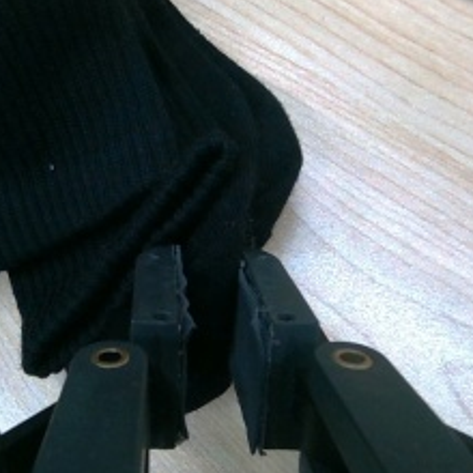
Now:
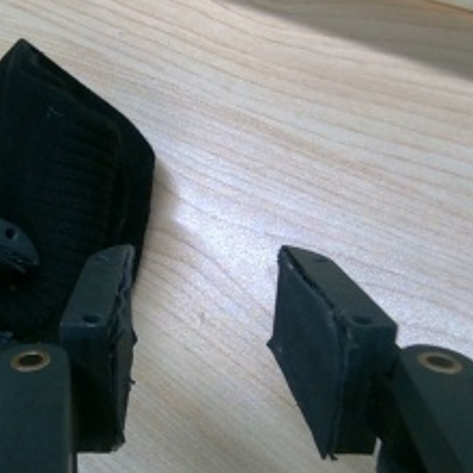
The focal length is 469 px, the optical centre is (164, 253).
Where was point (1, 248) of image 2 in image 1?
moved
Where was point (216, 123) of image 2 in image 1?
[382, 146]
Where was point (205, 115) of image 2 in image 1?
[367, 131]
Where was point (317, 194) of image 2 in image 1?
out of view
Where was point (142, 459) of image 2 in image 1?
out of view
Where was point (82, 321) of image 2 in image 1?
on the gripper
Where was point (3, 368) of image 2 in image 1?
on the gripper
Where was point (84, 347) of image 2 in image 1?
on the gripper
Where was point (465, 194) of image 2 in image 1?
out of view
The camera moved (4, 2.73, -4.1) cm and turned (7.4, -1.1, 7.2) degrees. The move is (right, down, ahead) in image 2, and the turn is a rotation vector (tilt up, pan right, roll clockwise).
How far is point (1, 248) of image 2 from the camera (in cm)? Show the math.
In image 1: it moved, so can't triangulate
Depth: about 12.9 cm
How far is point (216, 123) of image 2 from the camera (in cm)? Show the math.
In image 1: (382, 146)
Lens distortion: small
Corrected for the turn = (382, 146) rotated by (-7.4, 1.1, -7.2) degrees = (376, 181)
Parallax in x = 376 - 216 = 160 px
Pixels from centre = 376 - 164 = 212 px
Depth = (focal length * move right - pixels from centre * move ahead) / parallax = (469 * 4 - 212 * (-4.1)) / 160 = (1876 - (-869.2)) / 160 = 2745.2 / 160 = 17.2 cm
